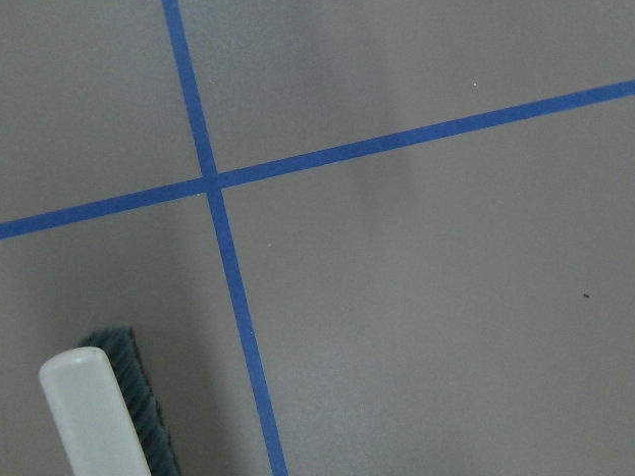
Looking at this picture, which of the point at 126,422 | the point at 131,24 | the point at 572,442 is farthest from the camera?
the point at 572,442

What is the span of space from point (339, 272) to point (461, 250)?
0.08 metres

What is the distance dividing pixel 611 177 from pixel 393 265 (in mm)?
162

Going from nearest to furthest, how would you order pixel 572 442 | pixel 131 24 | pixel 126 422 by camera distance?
pixel 126 422 < pixel 131 24 < pixel 572 442

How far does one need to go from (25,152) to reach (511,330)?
1.125ft

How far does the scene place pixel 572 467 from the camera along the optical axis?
1.072 ft

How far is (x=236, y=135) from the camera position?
12.23 inches

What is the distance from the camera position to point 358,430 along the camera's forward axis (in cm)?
31.9

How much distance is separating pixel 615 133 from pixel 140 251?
1.085ft

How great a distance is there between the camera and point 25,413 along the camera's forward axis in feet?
1.01

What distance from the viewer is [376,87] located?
314 millimetres

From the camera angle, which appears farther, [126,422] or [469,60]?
[469,60]

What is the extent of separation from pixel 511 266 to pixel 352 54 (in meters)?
0.18

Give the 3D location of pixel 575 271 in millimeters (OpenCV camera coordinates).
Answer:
(177, 23, 324)

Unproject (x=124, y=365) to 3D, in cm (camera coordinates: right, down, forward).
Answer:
(-11.8, 7.8, 28.9)

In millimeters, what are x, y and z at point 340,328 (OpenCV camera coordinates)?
(16, 61, 317)

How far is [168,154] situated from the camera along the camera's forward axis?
309mm

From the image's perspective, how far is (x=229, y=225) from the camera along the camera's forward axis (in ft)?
1.02

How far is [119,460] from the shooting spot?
26.1 cm

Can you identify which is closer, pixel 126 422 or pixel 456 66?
pixel 126 422

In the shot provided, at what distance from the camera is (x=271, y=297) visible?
31.4cm

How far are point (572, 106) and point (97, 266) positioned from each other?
336 millimetres
